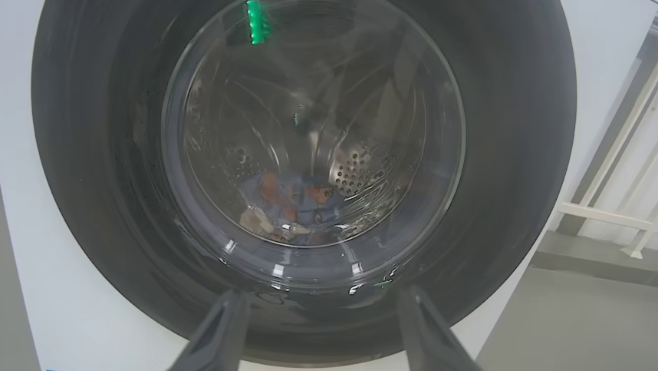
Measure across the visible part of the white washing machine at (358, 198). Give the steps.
True size ≈ 51.7 cm
Endpoints: (3, 198), (555, 198)
Size in pixels = 555 − 3 = 552 px
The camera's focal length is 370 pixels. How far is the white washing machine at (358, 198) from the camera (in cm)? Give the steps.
Distance = focal length × true size ÷ size in pixels = 370 × 51.7 ÷ 552 = 34.7 cm
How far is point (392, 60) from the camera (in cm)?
32.8
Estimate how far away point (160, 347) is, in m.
0.445
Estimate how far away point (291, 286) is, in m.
0.407
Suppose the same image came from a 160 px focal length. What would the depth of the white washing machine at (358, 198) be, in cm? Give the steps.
Distance = focal length × true size ÷ size in pixels = 160 × 51.7 ÷ 552 = 15.0 cm
